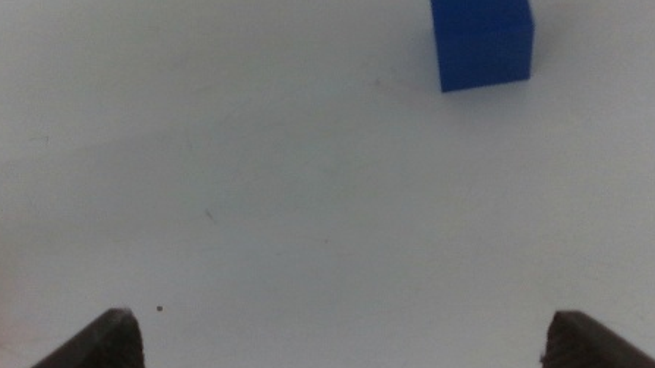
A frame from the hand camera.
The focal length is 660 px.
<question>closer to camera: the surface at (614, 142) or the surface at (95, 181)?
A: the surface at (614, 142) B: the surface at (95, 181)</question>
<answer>A</answer>
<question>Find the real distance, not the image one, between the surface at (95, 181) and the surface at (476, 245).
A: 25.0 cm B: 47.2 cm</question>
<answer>A</answer>
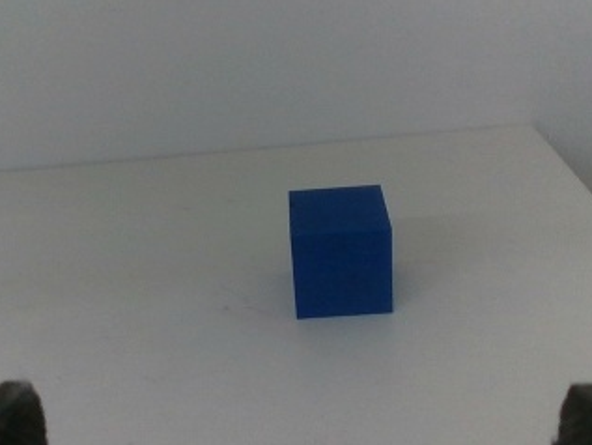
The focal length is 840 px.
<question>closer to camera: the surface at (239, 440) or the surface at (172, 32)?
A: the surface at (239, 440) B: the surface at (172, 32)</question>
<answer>A</answer>
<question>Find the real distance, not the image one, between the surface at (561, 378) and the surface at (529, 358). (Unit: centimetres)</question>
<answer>2.0 cm</answer>
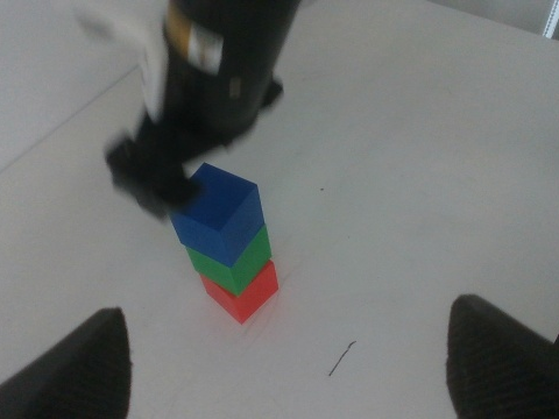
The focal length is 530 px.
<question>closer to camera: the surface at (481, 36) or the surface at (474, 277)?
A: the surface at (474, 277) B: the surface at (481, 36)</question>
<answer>A</answer>
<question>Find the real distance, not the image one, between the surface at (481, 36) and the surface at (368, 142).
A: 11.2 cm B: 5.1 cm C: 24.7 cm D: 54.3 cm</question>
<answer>C</answer>
